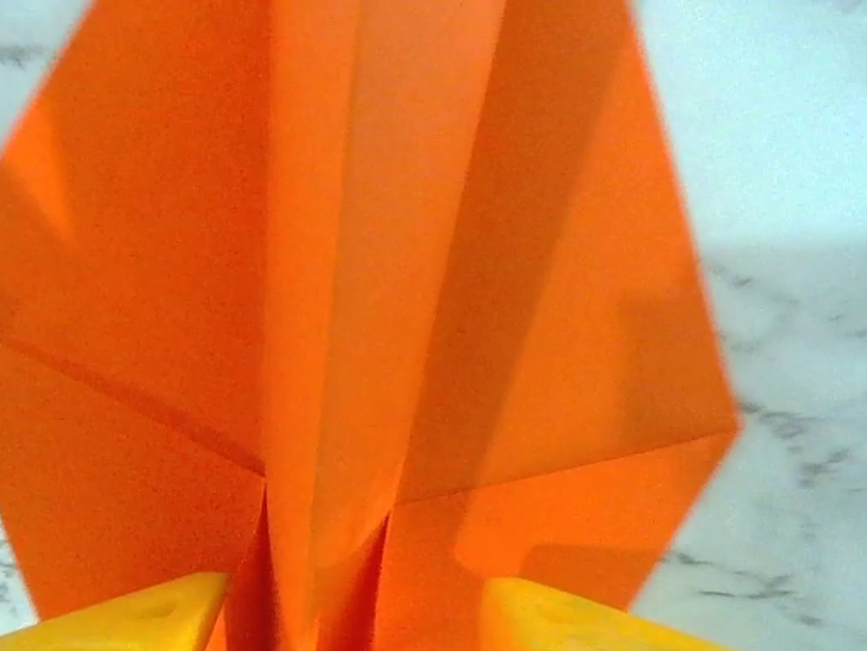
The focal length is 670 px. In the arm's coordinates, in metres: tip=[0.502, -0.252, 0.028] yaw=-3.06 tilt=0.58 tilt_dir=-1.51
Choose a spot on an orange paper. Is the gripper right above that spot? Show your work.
Orange paper: at (164, 318)
Spot straight below the gripper: (359, 604)
Gap right in the picture ≈ -0.031 m
Gap up in the picture ≈ 0.043 m
Picture right, in the arm's axes = (cos(yaw), sin(yaw)) = (cos(-3.06), sin(-3.06)) = (-0.997, -0.082)
Picture up, in the arm's axes = (-sin(yaw), cos(yaw)) = (0.082, -0.997)
Move = gap right × picture right + gap up × picture up = -0.031 × (-0.997, -0.082) + 0.043 × (0.082, -0.997) = (0.034, -0.040) m
Target = tip + move = (0.502, -0.252) + (0.034, -0.040) = (0.536, -0.292) m
Distance to move = √(0.034² + (-0.040)²) = 0.052 m
Lined up (within 0.02 m)? 0.052 ≥ 0.02, so no
